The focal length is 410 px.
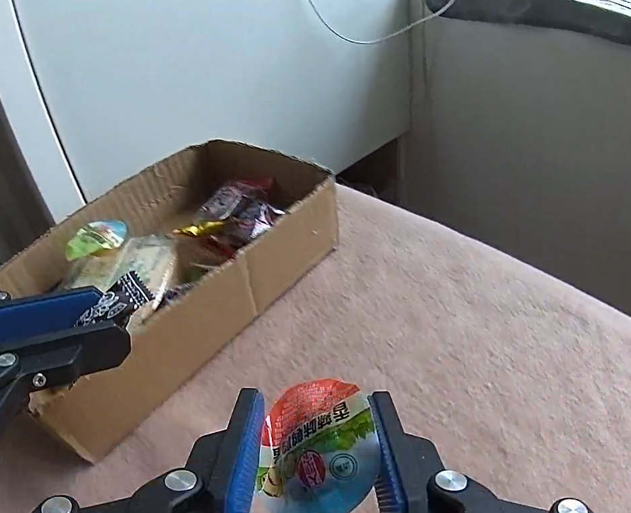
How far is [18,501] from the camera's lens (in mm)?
174

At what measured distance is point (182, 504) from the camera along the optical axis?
67 millimetres

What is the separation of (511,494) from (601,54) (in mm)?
616

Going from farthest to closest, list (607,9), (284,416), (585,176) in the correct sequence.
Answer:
(585,176)
(607,9)
(284,416)

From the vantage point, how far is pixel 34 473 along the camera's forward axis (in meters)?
0.19

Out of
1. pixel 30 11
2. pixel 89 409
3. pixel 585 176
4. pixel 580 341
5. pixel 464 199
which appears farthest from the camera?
pixel 464 199

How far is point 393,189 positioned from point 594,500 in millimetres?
794

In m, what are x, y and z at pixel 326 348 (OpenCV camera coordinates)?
(0.007, 0.058, 0.257)

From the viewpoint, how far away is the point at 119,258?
27.7 cm

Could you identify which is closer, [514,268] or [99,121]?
[514,268]

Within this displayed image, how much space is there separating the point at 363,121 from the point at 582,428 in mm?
608

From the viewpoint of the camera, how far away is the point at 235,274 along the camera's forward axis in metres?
0.24

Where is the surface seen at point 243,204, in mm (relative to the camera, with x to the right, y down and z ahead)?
(-60, -44, 342)

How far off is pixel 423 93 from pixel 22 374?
786 millimetres

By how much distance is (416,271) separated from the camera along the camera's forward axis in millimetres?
302

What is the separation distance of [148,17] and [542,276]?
43.7 cm

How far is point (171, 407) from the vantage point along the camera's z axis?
0.23 meters

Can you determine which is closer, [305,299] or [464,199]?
[305,299]

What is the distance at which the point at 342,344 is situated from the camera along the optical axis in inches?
10.16

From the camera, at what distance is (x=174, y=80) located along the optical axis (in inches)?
16.12

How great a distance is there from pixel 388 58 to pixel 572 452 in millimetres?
669

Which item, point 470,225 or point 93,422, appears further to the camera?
point 470,225

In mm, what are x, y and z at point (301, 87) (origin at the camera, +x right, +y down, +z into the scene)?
(-19, -241, 556)
